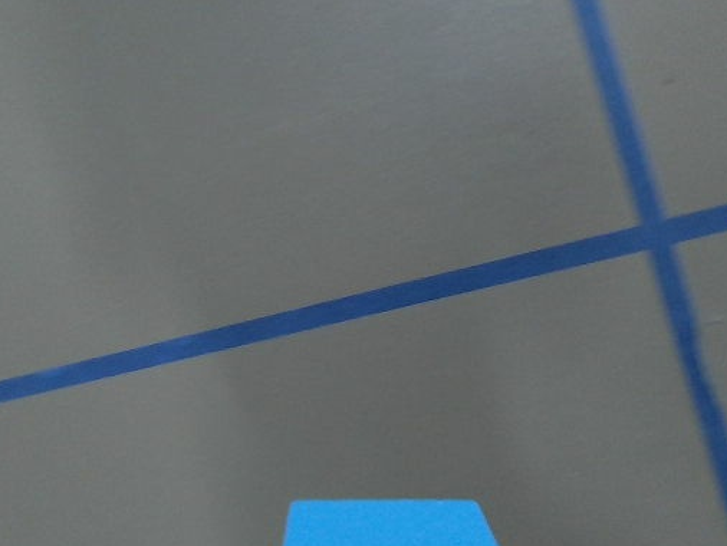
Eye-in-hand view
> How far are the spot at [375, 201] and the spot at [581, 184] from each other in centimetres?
8.2
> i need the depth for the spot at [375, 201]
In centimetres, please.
27.9
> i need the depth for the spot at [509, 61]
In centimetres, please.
27.2
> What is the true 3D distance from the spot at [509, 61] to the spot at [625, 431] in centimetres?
15.6
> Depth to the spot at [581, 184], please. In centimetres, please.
26.9
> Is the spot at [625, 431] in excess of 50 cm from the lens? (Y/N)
N
